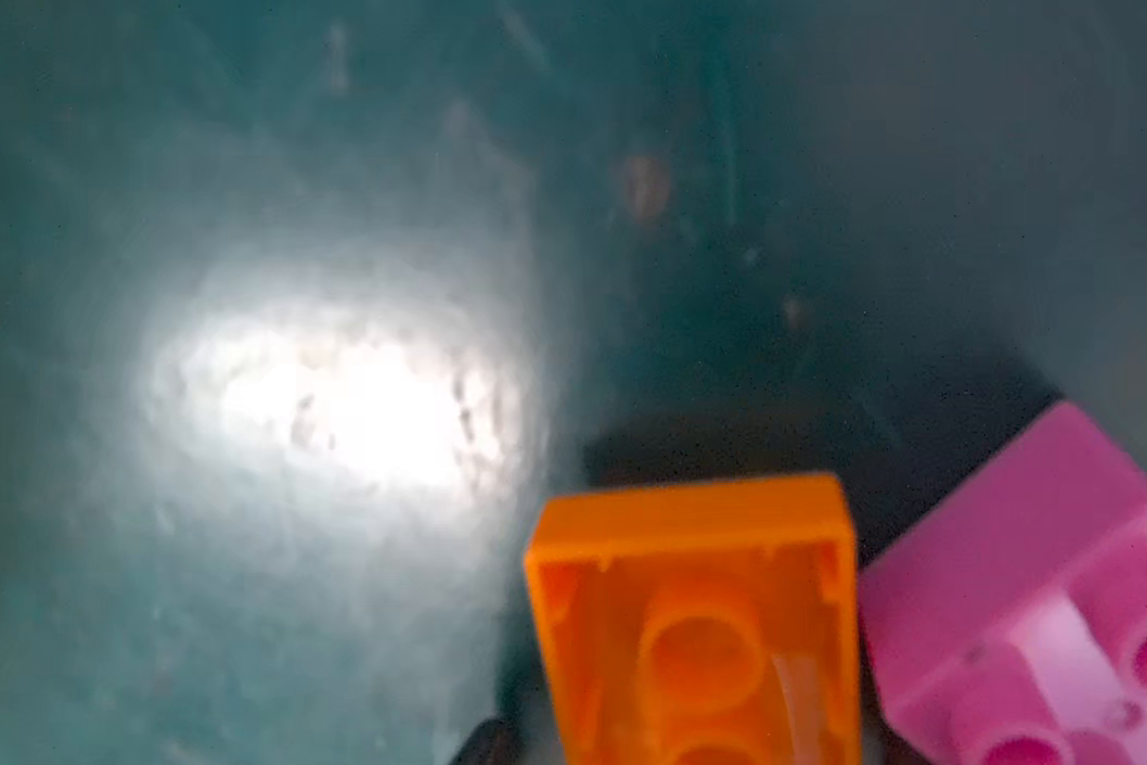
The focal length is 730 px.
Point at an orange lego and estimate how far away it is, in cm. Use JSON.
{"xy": [695, 613], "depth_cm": 7.1}
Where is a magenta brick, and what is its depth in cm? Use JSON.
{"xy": [1093, 676], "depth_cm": 7.0}
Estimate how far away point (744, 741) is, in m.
0.077
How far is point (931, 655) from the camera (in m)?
0.070
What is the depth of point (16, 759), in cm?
10.1
